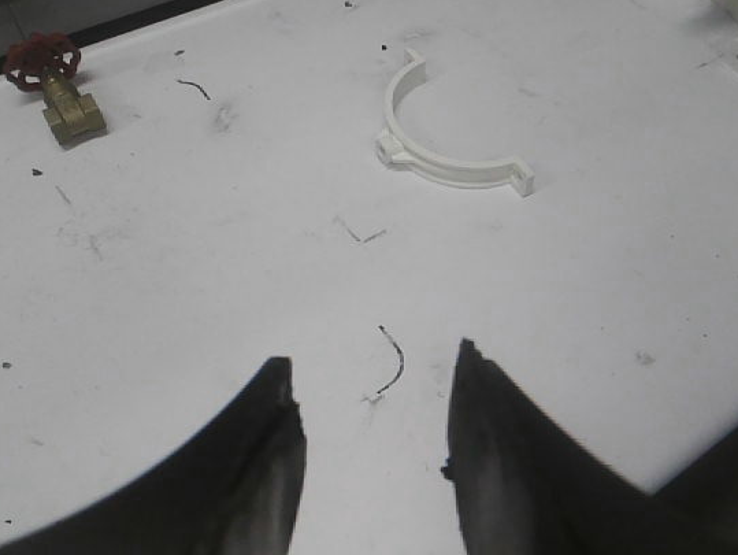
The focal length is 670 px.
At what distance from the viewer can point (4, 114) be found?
481 millimetres

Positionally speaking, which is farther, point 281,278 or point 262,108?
point 262,108

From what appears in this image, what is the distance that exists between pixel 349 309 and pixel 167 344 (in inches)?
4.05

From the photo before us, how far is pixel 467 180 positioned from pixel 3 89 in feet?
1.132

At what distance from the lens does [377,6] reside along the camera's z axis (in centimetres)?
55.5

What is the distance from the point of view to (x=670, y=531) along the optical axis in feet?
0.229

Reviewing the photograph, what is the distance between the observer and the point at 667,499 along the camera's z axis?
0.327 m

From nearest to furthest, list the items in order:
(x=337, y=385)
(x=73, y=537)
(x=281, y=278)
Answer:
(x=73, y=537) → (x=337, y=385) → (x=281, y=278)

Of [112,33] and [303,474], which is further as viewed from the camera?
[112,33]

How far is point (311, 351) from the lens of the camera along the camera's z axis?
37.5cm

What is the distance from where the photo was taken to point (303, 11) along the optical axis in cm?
55.2

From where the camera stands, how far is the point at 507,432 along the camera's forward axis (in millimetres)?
94

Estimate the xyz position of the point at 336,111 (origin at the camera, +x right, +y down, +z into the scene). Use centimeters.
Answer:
(-2.4, -12.0, 48.4)

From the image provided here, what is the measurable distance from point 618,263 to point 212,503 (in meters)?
0.373

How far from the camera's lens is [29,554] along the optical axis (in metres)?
0.064

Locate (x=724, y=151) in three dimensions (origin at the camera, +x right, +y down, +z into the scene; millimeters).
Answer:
(245, -87, 458)

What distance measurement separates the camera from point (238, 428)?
0.306 feet

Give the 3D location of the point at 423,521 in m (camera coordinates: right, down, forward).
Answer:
(0.026, 0.115, 0.322)

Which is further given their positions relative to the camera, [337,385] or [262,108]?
[262,108]

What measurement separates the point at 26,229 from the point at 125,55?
17.2cm

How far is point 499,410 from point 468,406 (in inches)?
0.54

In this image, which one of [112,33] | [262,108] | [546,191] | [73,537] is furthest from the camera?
[112,33]

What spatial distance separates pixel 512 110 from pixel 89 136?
30.0 cm
